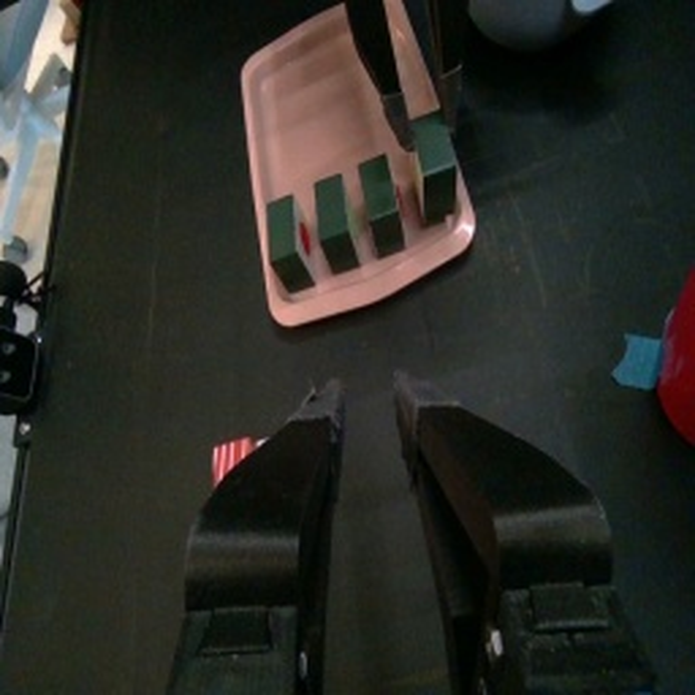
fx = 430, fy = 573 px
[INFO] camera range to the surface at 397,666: 0.227m
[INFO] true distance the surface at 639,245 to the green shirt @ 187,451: Not in frame
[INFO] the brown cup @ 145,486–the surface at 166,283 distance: Brown cup not visible
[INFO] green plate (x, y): Can't see any green plate
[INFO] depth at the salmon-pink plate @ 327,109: 0.351m
